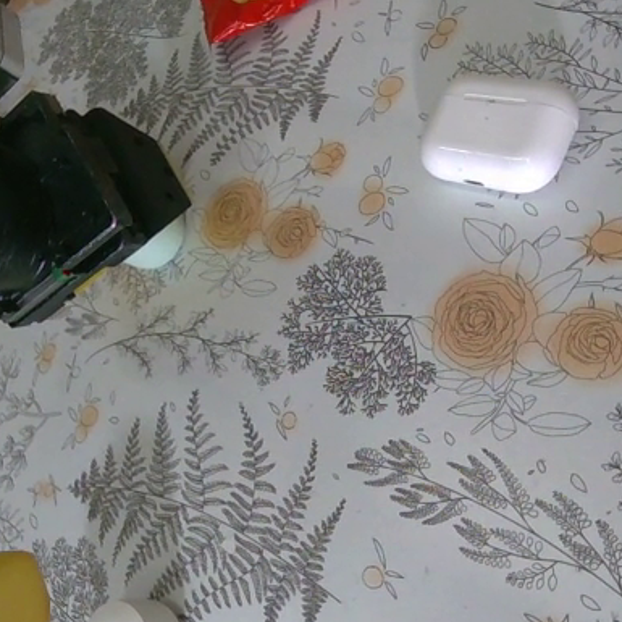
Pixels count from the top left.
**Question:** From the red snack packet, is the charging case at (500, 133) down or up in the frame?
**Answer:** Down

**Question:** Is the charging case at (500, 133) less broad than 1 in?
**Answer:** No

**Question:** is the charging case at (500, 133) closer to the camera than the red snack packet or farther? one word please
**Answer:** Closer

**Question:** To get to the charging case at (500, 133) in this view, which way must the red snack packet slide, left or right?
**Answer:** Right

